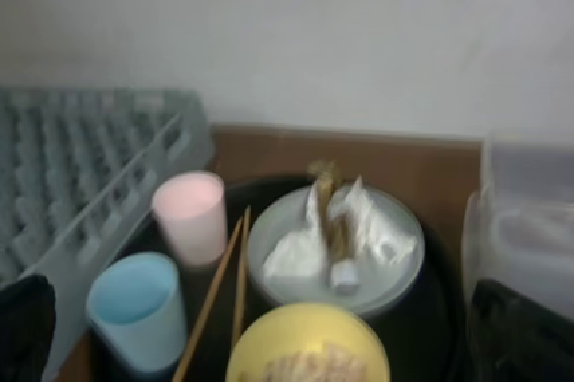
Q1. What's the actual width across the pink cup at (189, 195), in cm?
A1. 7.0

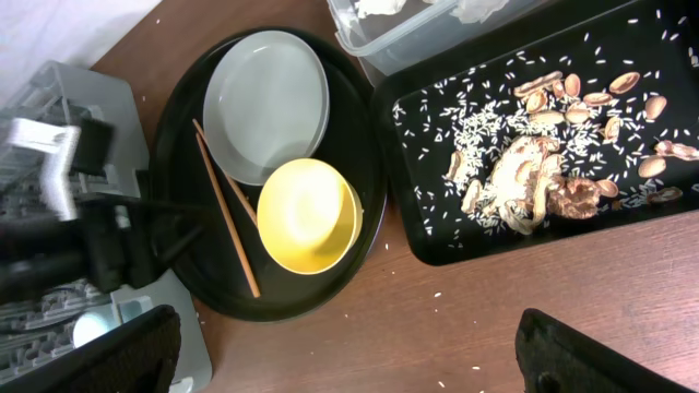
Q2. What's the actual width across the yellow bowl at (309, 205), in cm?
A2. 11.6

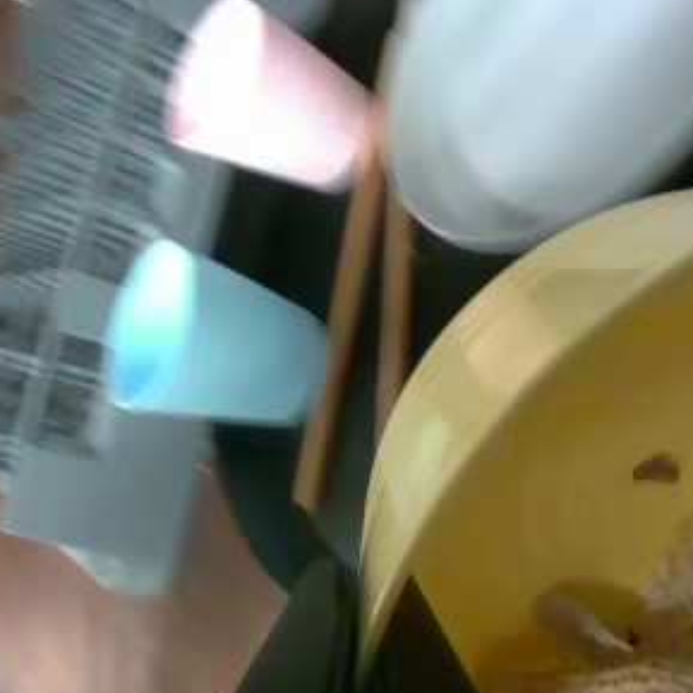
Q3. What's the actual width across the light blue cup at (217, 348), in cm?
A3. 6.6

